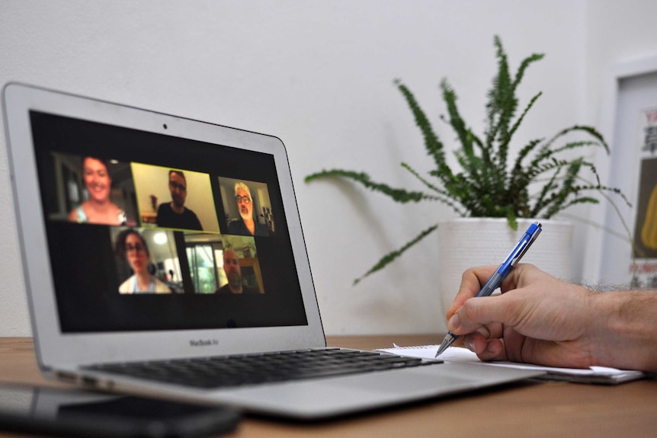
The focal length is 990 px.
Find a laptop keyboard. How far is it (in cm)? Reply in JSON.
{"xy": [261, 366], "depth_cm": 62.7}
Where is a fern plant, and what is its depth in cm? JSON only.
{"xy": [492, 161], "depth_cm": 112.4}
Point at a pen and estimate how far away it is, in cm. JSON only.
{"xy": [501, 273], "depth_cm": 77.9}
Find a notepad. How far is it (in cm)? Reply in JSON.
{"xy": [549, 372], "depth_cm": 72.0}
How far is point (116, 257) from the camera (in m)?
0.64
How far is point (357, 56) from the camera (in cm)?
114.3
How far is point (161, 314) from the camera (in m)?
0.66
